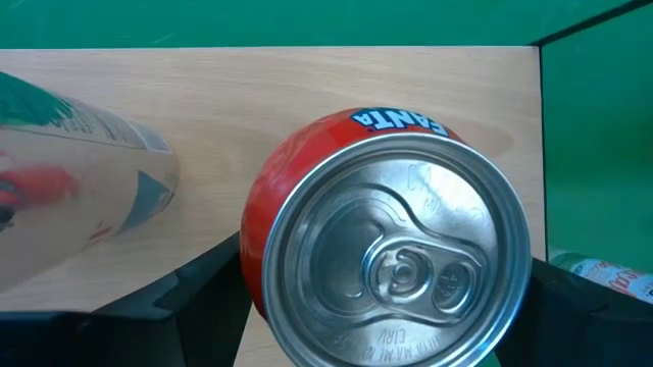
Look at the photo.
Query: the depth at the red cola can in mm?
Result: 72 millimetres
